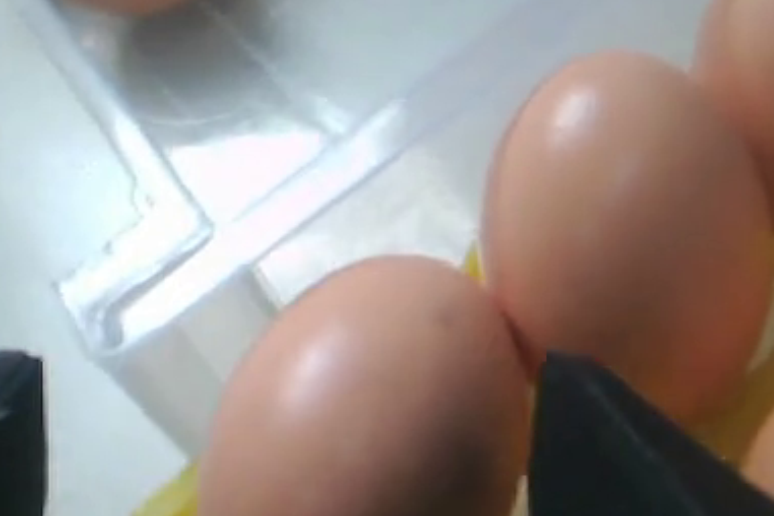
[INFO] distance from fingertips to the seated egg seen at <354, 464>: 9 mm
